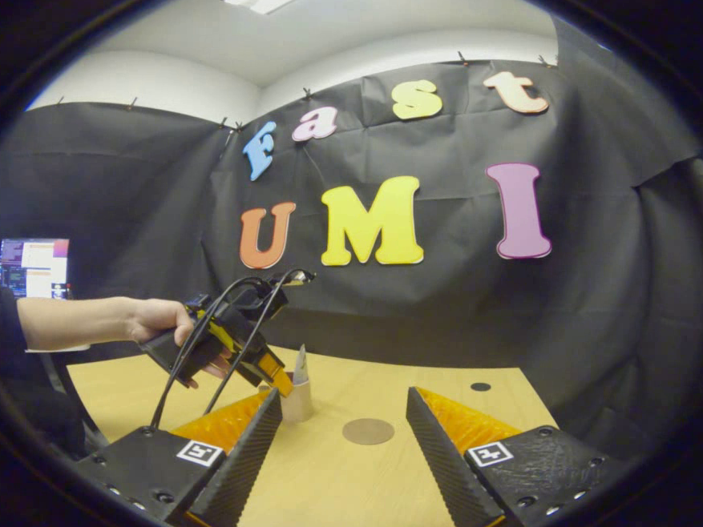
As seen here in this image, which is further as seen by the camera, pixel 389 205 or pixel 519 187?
pixel 389 205

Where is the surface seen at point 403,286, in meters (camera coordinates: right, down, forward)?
(0.151, 0.074, 0.726)

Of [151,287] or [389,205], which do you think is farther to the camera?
[151,287]

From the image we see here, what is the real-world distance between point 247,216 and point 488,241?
3.340 ft

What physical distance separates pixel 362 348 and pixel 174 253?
1133 mm

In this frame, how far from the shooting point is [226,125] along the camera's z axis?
134.7cm

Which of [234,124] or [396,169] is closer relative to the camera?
[396,169]

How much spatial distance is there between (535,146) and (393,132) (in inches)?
20.07

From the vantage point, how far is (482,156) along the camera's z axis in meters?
0.640

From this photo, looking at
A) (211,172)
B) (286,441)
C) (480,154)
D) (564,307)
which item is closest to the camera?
(286,441)

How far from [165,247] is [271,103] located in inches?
51.01

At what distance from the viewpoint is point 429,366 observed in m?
0.674

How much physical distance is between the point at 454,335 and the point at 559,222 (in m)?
0.471

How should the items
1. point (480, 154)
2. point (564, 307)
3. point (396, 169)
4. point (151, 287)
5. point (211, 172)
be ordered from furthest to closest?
point (211, 172) > point (151, 287) > point (396, 169) > point (480, 154) > point (564, 307)

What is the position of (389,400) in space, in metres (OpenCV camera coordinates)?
(0.083, 0.336, 0.475)

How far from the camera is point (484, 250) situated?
0.611 metres

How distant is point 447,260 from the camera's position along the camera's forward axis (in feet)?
2.192

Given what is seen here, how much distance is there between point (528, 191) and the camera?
542 mm

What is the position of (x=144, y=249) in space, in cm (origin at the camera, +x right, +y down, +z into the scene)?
(-107.9, -10.6, 101.1)

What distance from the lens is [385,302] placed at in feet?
2.435

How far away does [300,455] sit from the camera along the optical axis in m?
0.278

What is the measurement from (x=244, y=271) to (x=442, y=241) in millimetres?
835

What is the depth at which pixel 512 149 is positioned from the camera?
58.5 cm
